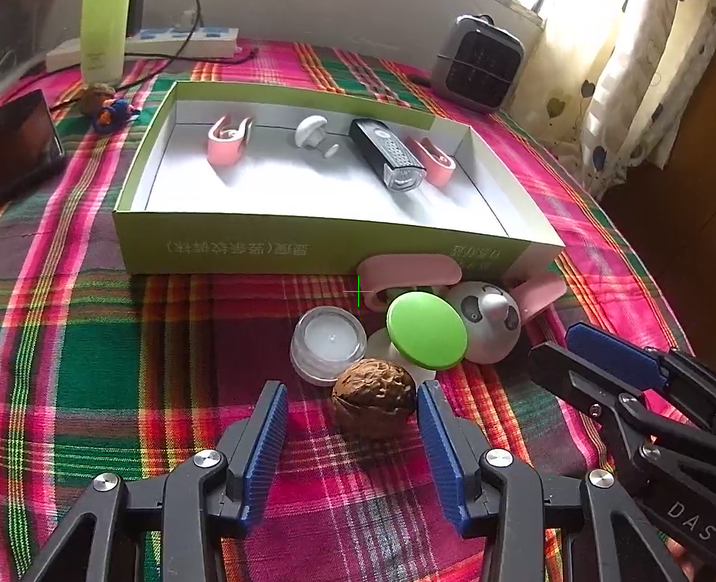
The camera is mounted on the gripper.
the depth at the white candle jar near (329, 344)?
12.7 centimetres
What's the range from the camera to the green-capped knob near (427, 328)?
12.8 centimetres
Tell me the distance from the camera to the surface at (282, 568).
8.7 centimetres
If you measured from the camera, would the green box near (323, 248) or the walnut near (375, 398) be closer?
the walnut
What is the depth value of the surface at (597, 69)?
51.7 centimetres
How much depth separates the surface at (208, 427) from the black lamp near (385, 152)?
10.8 centimetres
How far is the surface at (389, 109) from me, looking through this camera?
24.8 centimetres
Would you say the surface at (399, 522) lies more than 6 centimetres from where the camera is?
yes
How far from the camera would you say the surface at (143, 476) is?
9.1 centimetres
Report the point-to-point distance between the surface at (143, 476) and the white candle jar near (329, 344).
8.3 centimetres
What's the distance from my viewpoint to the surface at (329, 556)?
9.4 centimetres
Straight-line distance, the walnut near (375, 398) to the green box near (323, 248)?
6.9 centimetres
